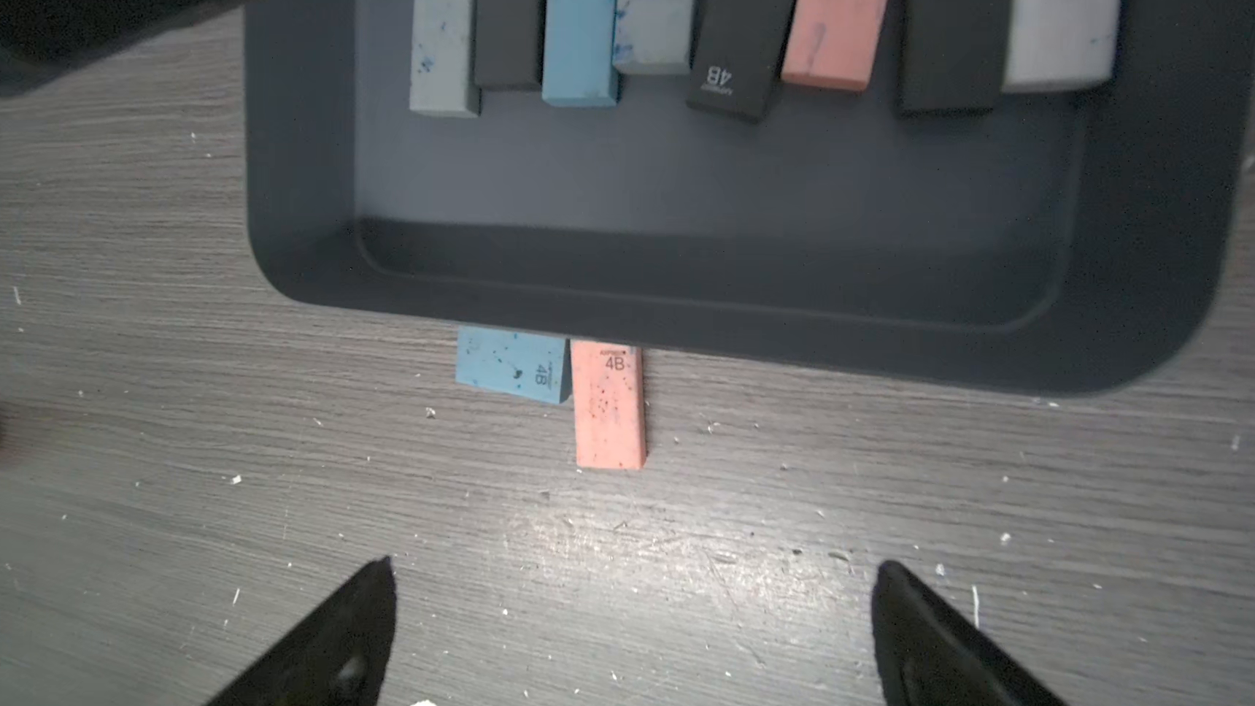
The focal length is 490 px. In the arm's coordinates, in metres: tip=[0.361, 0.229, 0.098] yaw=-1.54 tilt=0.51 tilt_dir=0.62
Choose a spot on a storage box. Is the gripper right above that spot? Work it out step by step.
Storage box: at (723, 310)
Spot straight below the gripper: (716, 447)
Offset right in the image ≈ 0.002 m
Offset up in the image ≈ 0.045 m
Image right, in the arm's axes = (cos(yaw), sin(yaw)) = (cos(-1.54), sin(-1.54)) = (0.031, -1.000)
Image up, in the arm's axes = (-sin(yaw), cos(yaw)) = (1.000, 0.031)
Move = offset right * image right + offset up * image up = 0.002 * (0.031, -1.000) + 0.045 * (1.000, 0.031) = (0.045, -0.001) m
Goal = tip + move = (0.361, 0.229) + (0.045, -0.001) = (0.406, 0.228) m
Distance to move = sqrt(0.045^2 + (-0.001)^2) = 0.045 m
Lined up (within 0.02 m)? 0.045 >= 0.02, so no
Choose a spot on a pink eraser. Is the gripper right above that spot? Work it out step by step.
Pink eraser: at (608, 405)
Spot straight below the gripper: (716, 447)
Offset right in the image ≈ -0.037 m
Offset up in the image ≈ 0.014 m
Image right, in the arm's axes = (cos(yaw), sin(yaw)) = (cos(-1.54), sin(-1.54)) = (0.031, -1.000)
Image up, in the arm's axes = (-sin(yaw), cos(yaw)) = (1.000, 0.031)
Move = offset right * image right + offset up * image up = -0.037 * (0.031, -1.000) + 0.014 * (1.000, 0.031) = (0.013, 0.037) m
Goal = tip + move = (0.361, 0.229) + (0.013, 0.037) = (0.374, 0.266) m
Distance to move = sqrt(0.013^2 + 0.037^2) = 0.039 m
Lined up (within 0.02 m)? 0.039 >= 0.02, so no
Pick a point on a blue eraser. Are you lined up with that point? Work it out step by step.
Blue eraser: at (514, 367)
Spot straight below the gripper: (716, 447)
Offset right in the image ≈ -0.072 m
Offset up in the image ≈ 0.024 m
Image right, in the arm's axes = (cos(yaw), sin(yaw)) = (cos(-1.54), sin(-1.54)) = (0.031, -1.000)
Image up, in the arm's axes = (-sin(yaw), cos(yaw)) = (1.000, 0.031)
Move = offset right * image right + offset up * image up = -0.072 * (0.031, -1.000) + 0.024 * (1.000, 0.031) = (0.022, 0.073) m
Goal = tip + move = (0.361, 0.229) + (0.022, 0.073) = (0.383, 0.302) m
Distance to move = sqrt(0.022^2 + 0.073^2) = 0.076 m
Lined up (within 0.02 m)? 0.076 >= 0.02, so no
